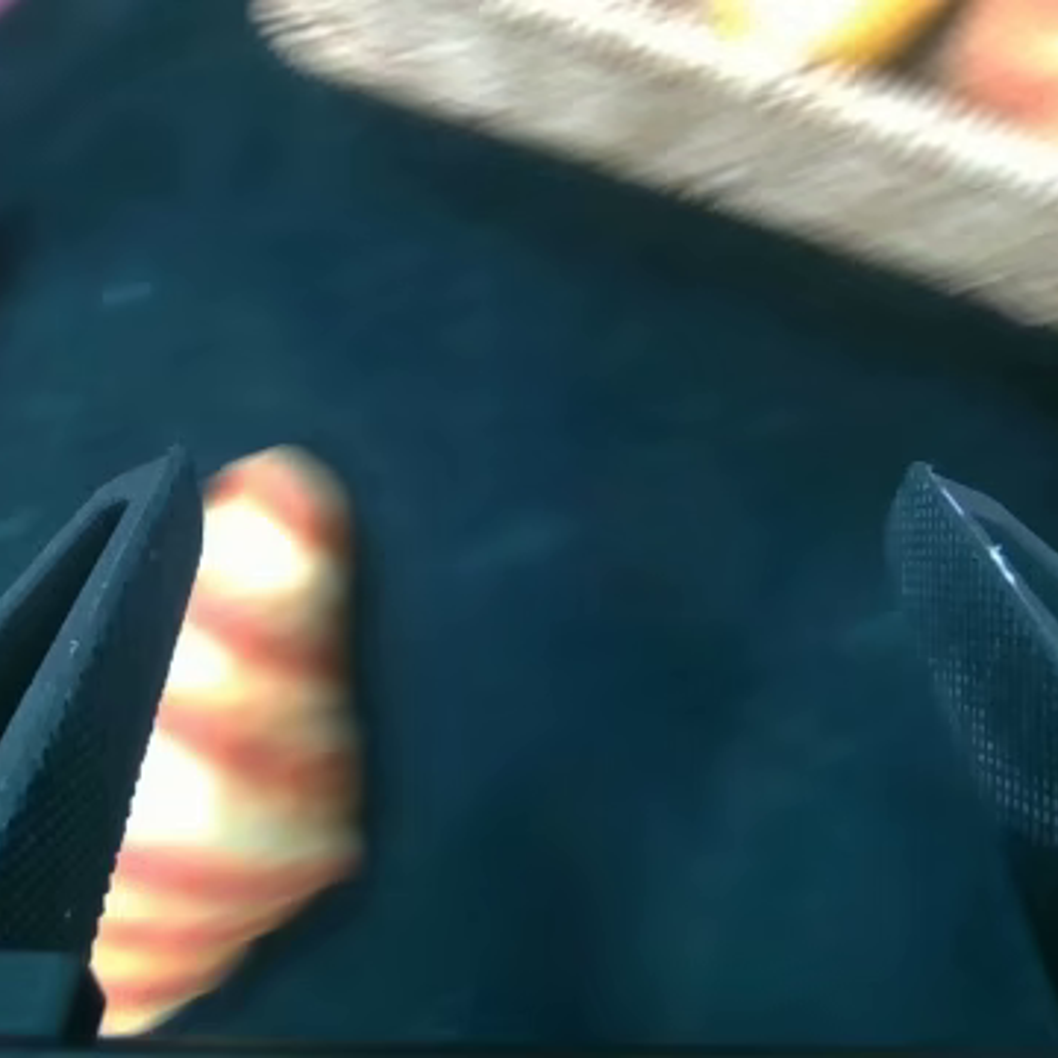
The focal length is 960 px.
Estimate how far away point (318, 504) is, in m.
0.236
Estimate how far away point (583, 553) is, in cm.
24.7
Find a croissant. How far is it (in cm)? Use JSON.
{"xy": [239, 833], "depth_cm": 21.5}
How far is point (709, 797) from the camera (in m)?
0.246
